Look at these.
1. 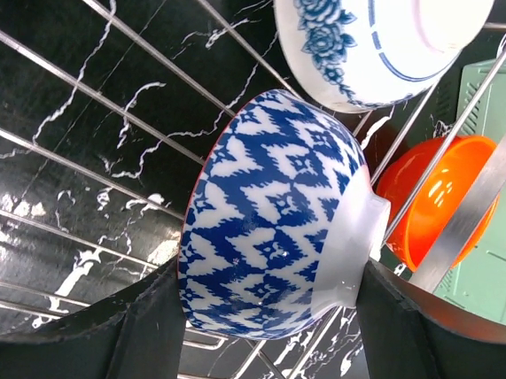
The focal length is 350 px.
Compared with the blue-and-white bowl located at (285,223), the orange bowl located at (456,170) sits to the right in the photo.
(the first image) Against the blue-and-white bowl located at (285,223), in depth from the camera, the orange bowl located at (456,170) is farther.
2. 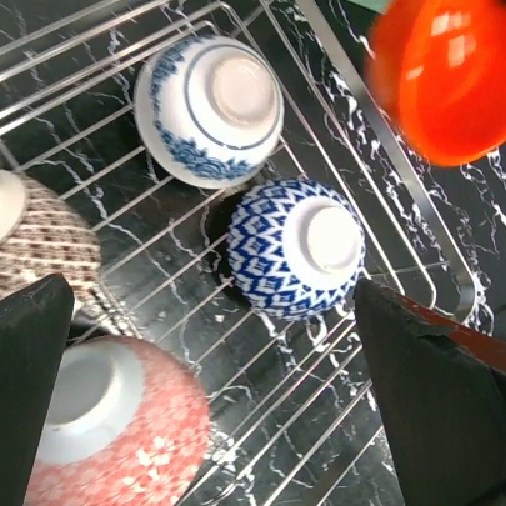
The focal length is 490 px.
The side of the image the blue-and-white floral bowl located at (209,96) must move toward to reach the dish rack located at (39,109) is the left.
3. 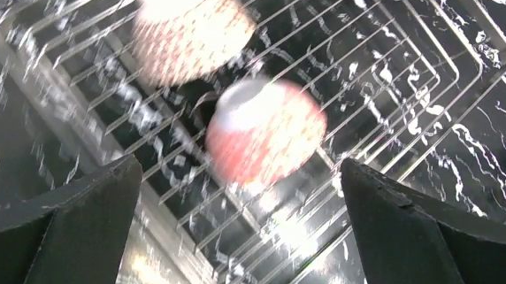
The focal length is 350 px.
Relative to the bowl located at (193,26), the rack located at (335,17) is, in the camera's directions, 15.9 centimetres right, 6.0 centimetres up and 18.1 centimetres forward.
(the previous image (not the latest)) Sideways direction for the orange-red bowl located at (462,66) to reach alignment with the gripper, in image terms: left.
